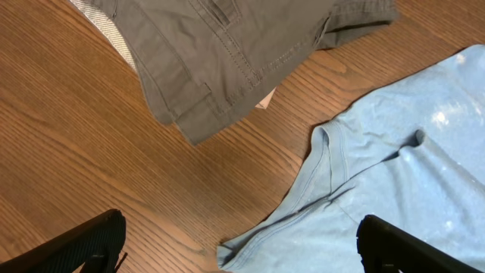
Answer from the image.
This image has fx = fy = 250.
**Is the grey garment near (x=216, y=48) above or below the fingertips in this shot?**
above

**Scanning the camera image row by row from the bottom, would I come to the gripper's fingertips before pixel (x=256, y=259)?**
no

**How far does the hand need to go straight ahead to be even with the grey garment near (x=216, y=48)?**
approx. 18.2 cm

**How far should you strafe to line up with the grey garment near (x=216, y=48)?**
2.6 cm to the left

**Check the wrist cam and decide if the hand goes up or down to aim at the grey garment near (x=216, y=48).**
up

